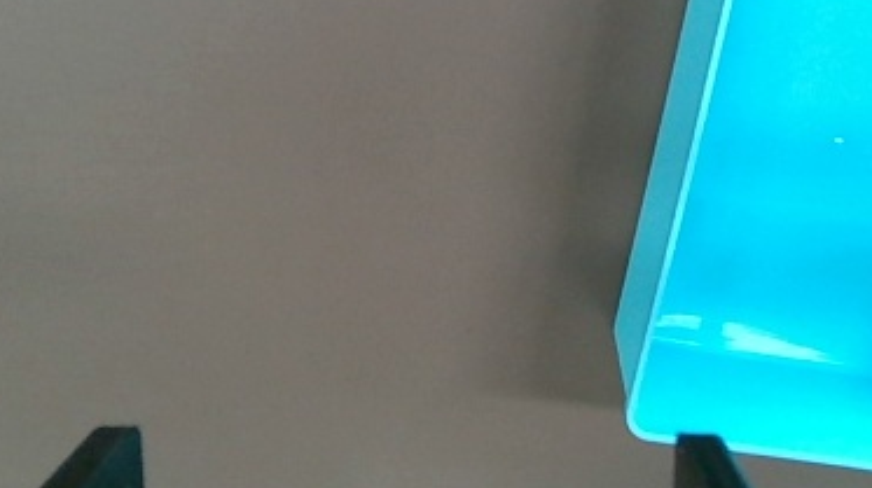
(1) Where's the box at 681,143 relative to the claw, left or right? Reply in plain English.
Solution: I'm going with right.
(2) How far above or below the gripper's pointing line does the box at 681,143 sit in the in-hand camera? Roughly is fine. Reply in plain English.
Solution: Around 12 mm up, I think.
(3) Along the gripper's forward direction, how far do the fingertips have left to the box at 681,143? Roughly is fine. Reply in plain English.
Solution: 315 mm or so.
